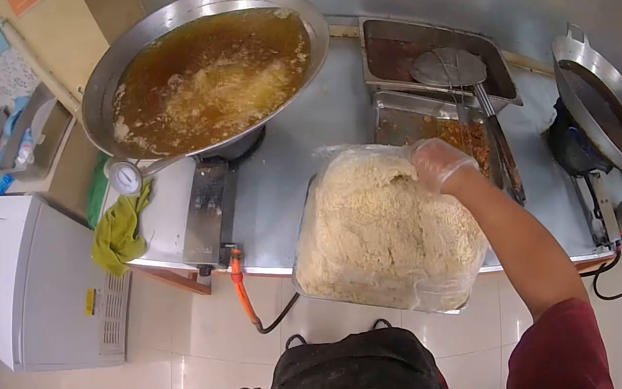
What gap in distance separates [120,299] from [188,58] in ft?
3.644

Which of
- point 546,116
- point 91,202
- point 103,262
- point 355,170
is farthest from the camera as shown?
point 91,202

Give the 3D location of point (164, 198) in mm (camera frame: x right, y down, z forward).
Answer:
(-385, 8, 713)

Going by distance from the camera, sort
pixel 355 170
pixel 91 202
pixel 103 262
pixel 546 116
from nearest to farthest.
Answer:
pixel 355 170
pixel 103 262
pixel 546 116
pixel 91 202

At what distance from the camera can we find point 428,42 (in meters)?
0.831

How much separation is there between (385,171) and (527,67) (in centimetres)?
88.8

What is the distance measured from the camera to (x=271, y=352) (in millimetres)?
1354

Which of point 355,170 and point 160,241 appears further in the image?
point 160,241

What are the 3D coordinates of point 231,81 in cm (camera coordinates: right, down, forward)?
(-15.8, -22.4, 54.4)

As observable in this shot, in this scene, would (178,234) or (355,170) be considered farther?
(178,234)

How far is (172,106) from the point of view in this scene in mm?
525

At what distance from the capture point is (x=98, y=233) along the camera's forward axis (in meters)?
0.654

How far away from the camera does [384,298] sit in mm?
515

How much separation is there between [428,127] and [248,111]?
52.4 centimetres

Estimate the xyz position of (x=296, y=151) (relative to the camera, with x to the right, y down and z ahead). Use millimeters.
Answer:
(-39, -111, 765)

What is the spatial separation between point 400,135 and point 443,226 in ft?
1.250

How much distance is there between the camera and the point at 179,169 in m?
0.758

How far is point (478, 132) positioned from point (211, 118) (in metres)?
0.724

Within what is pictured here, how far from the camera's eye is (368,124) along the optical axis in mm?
819

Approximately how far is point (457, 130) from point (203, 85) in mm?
679

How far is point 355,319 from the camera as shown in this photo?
4.886ft

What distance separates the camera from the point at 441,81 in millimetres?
802
